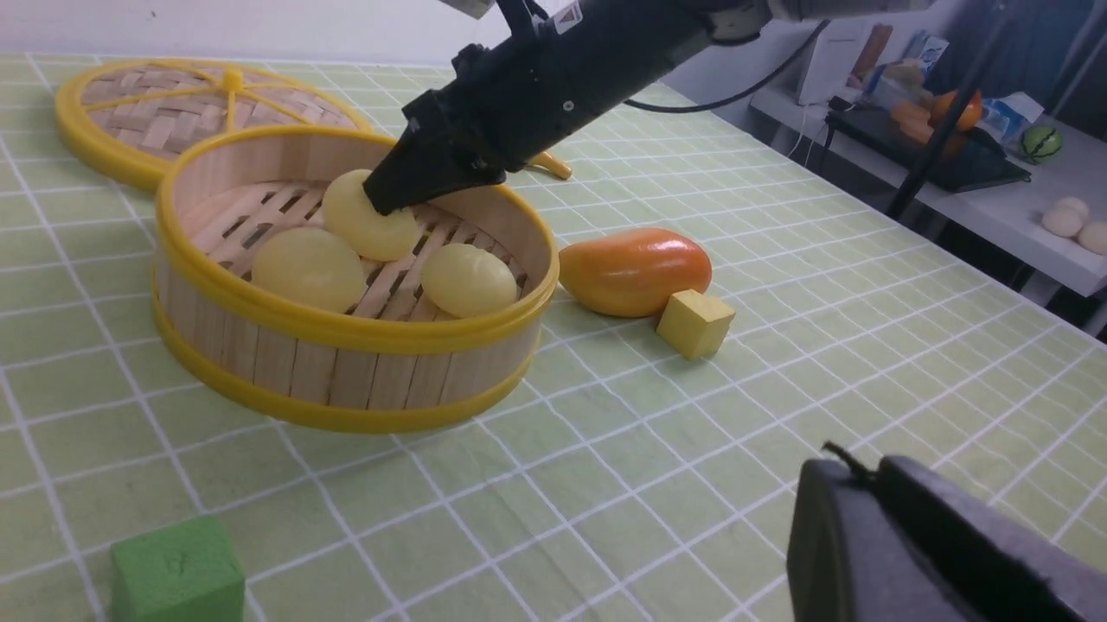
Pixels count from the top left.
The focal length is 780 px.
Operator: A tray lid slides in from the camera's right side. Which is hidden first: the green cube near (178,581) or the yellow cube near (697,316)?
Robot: the yellow cube
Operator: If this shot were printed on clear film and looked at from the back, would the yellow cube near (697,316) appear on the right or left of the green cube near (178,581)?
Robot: left
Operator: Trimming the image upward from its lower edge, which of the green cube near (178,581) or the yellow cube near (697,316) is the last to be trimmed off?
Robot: the yellow cube
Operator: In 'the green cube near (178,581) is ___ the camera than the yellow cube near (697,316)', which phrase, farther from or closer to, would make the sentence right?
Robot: closer to
